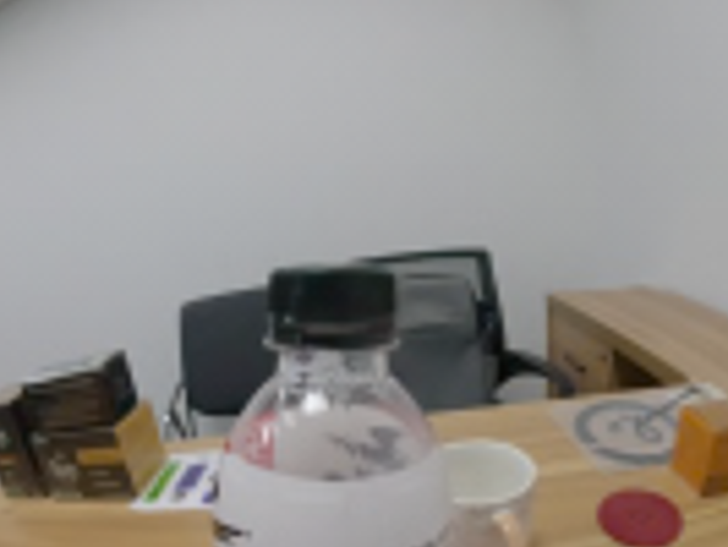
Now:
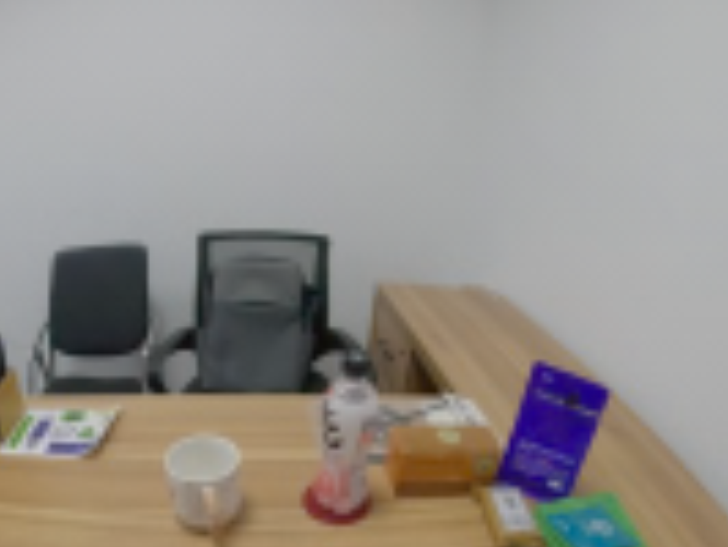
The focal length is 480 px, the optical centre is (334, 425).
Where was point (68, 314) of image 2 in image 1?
[205, 370]
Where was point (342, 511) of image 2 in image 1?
[652, 527]
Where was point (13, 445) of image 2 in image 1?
[152, 499]
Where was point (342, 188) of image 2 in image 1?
[481, 203]
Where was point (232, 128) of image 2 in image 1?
[352, 153]
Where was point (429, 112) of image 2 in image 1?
[546, 110]
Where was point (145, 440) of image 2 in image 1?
hidden
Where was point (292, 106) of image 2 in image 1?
[410, 122]
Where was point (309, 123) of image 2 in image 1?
[431, 137]
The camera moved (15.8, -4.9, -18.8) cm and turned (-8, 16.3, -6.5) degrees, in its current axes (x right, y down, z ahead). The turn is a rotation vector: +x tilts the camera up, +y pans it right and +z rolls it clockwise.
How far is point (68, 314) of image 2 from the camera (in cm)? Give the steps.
Same point in image 1: (205, 370)
Lens distortion: too large to triangulate
Estimated depth ≈ 146.5 cm
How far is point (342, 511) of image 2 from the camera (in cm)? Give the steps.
Same point in image 1: (652, 527)
Lens distortion: too large to triangulate
Estimated depth ≈ 60.1 cm
